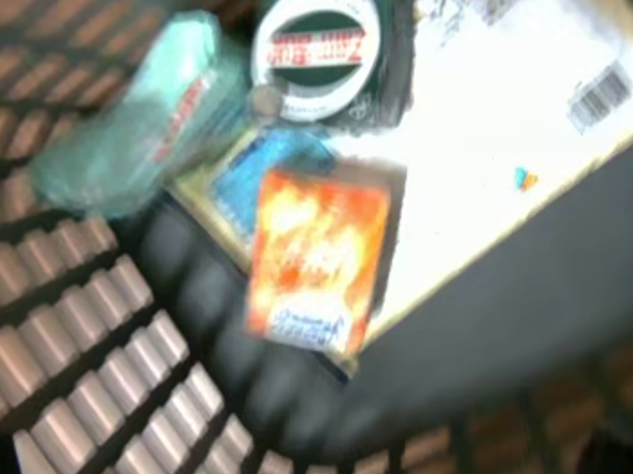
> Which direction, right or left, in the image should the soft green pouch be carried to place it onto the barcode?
right
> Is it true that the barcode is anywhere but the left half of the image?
yes
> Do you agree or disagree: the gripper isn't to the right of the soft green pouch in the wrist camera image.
disagree
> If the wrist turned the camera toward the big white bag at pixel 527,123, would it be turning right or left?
right
